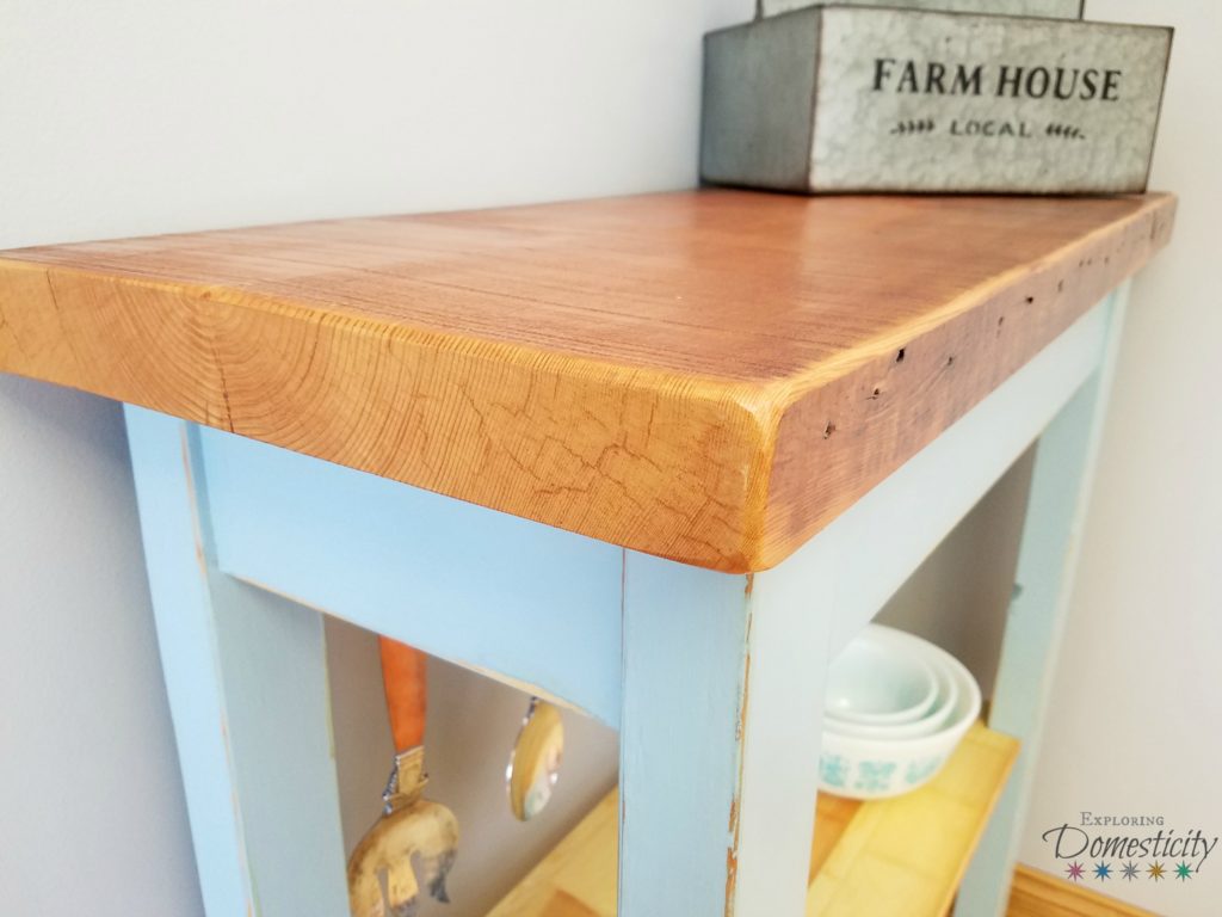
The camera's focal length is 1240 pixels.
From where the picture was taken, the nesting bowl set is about 45.3 in away.
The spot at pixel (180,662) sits 28.6 in from the camera.
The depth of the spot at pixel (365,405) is 20.8 in.
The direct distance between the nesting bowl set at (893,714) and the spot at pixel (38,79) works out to 34.2 in.
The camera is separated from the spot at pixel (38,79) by 26.1 in.
